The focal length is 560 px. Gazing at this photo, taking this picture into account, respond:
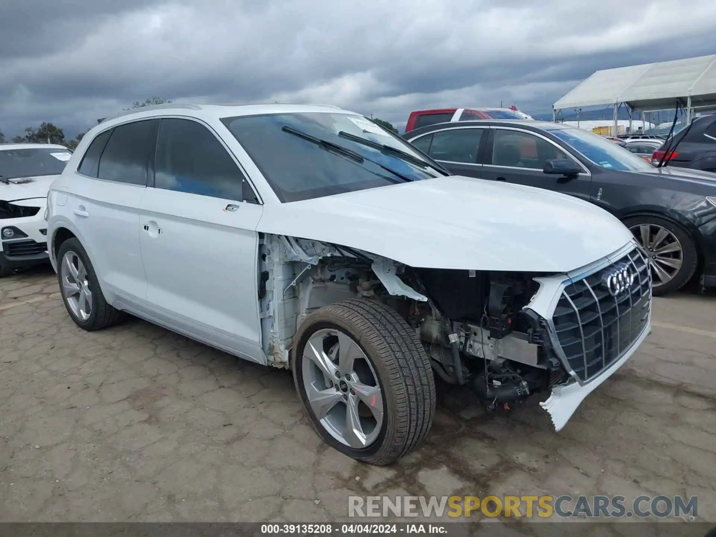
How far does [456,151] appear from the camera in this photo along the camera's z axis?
6.48 metres

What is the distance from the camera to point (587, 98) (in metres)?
23.9

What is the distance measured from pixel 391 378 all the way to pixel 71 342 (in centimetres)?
328

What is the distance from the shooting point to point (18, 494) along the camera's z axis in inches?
106

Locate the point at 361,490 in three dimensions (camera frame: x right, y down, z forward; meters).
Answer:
(0.02, 1.03, 2.61)

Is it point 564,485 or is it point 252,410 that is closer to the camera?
point 564,485

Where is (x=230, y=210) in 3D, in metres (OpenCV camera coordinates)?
(-0.70, -0.32, 3.09)

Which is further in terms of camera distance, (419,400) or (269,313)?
(269,313)

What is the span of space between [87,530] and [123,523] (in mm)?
147

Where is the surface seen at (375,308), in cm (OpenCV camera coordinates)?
(8, 19, 271)

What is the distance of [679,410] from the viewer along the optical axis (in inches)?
125

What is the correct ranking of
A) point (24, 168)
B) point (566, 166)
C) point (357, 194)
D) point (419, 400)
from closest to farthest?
point (419, 400) → point (357, 194) → point (566, 166) → point (24, 168)

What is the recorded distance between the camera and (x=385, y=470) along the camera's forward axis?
2732mm

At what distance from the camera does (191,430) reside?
3195 mm

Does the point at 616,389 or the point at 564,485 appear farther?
the point at 616,389

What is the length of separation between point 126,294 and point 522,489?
2.94 metres

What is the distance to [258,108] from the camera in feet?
11.9

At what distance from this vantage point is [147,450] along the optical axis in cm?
301

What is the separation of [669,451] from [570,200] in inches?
57.1

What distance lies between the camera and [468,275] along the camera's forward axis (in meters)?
2.59

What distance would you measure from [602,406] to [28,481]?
10.1 feet

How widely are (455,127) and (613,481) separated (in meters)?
4.75

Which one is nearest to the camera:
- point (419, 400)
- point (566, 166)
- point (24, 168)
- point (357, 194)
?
point (419, 400)
